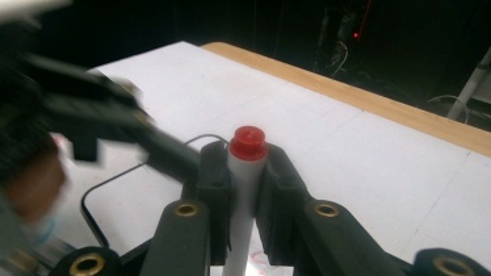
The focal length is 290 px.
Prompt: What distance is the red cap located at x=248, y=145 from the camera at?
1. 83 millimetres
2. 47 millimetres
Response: 1

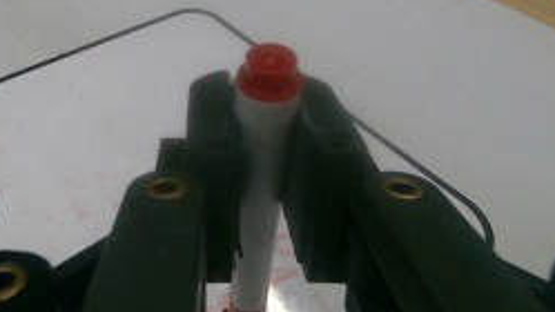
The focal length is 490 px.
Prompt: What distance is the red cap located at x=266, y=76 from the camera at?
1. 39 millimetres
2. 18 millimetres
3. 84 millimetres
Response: 3

